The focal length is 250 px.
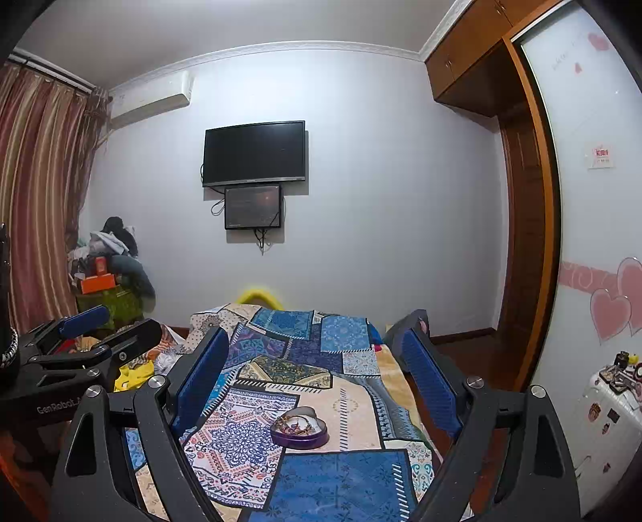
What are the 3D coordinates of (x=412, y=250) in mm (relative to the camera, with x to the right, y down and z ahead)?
(738, -109, 1725)

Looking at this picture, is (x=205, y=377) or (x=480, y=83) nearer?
(x=205, y=377)

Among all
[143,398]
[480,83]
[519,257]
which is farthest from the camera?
[519,257]

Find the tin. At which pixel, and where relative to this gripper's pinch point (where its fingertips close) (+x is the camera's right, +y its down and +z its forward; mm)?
[299, 428], offset (-25, 261, 255)

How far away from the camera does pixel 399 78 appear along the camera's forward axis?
4.946 feet

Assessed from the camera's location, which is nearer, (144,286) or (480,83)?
(480,83)

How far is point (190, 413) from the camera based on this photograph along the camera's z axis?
8.0cm

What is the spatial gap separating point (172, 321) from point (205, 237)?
0.771 meters

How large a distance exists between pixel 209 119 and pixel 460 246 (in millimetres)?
2209

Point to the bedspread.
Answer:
(341, 482)

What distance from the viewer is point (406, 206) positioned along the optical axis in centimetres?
167.3

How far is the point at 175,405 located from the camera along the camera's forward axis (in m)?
0.075

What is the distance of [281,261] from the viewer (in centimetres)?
172.6

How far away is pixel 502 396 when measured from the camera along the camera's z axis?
7.0 cm

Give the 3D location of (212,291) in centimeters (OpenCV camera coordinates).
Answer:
(-75.3, 19.5, 175.1)

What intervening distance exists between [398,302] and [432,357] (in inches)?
70.69

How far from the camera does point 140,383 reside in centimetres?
58.0

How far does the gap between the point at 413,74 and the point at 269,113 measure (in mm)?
1273

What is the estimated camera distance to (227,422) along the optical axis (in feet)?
1.366
